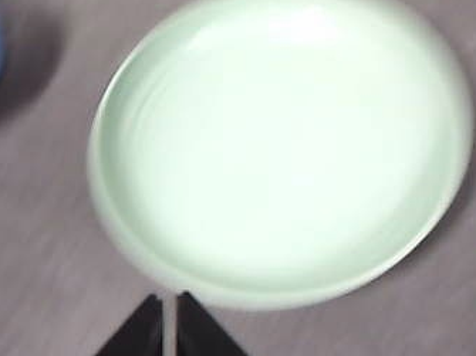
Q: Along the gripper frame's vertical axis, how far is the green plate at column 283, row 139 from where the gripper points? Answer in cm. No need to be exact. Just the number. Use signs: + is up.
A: -5
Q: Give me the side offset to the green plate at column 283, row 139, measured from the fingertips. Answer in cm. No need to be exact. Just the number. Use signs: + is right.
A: 7
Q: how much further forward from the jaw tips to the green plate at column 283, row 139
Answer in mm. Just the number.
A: 244
